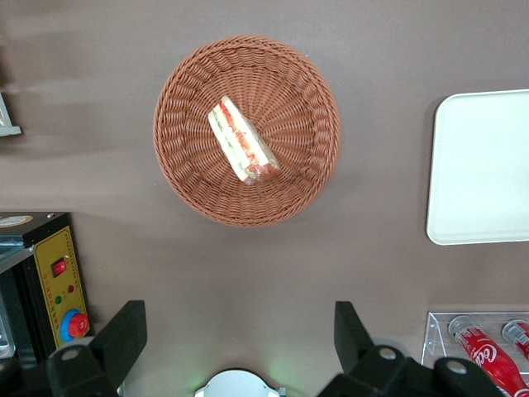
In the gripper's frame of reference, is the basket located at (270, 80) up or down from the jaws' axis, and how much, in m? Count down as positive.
-0.187
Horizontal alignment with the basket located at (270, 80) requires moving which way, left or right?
right
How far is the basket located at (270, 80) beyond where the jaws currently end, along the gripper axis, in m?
0.383
